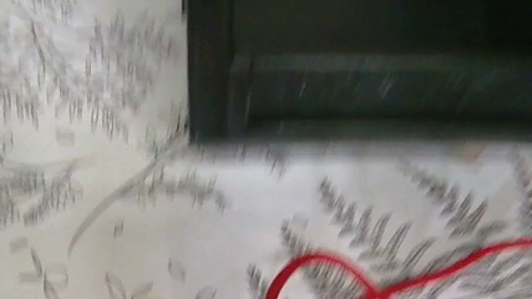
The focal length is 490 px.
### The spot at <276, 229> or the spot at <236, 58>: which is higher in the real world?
the spot at <236, 58>

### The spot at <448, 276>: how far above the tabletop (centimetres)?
approximately 0.0 cm

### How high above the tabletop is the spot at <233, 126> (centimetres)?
approximately 3.1 cm

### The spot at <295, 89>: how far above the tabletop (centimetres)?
approximately 3.8 cm

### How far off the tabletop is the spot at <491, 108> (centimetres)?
approximately 3.5 cm

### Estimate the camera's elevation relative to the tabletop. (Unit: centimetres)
approximately 15.5 cm

